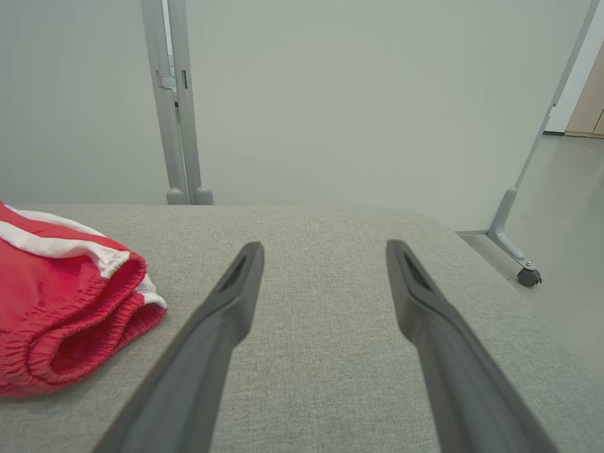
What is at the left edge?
It is a bunched-up red garment with white stripes and elastic-looking edges.
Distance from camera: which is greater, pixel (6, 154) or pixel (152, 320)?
pixel (6, 154)
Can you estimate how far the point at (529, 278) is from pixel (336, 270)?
965 mm
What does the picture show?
Two gray gripper fingers reach over a gray fabric-like surface with a red and white garment on it, in front of pale partition panels.
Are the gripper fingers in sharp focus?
No, they're blurry.
